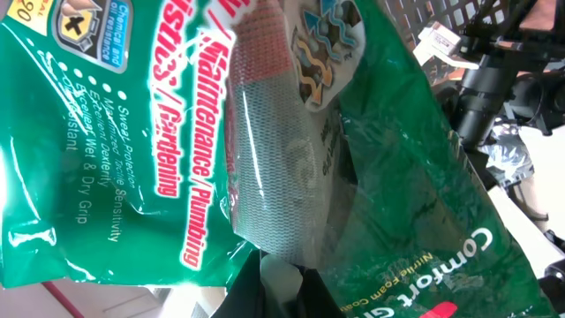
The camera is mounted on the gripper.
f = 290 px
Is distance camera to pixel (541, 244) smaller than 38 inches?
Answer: Yes.
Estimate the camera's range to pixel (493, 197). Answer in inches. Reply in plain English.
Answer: Maybe 15.9 inches.
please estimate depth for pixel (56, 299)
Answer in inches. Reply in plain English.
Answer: Roughly 61.1 inches.
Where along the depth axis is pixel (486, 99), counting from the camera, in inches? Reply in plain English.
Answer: About 13.9 inches from the camera.
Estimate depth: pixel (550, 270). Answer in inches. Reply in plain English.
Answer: Close to 15.9 inches.
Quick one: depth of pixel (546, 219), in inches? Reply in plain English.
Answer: Roughly 15.8 inches.
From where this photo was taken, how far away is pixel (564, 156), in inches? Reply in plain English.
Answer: 14.7 inches, roughly.
